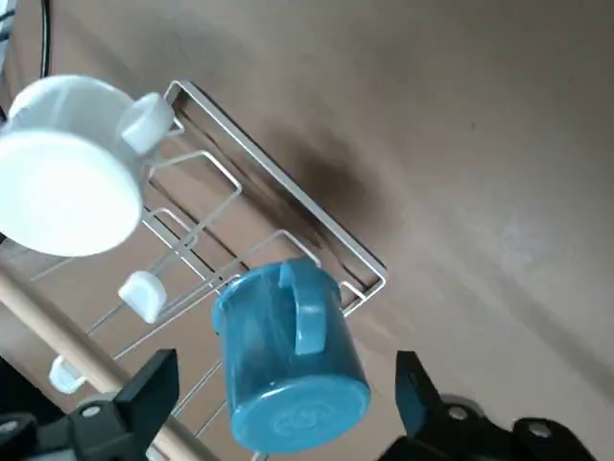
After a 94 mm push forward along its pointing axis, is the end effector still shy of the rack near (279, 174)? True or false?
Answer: true
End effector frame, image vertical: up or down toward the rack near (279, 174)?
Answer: up
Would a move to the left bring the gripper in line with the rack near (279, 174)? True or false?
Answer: true
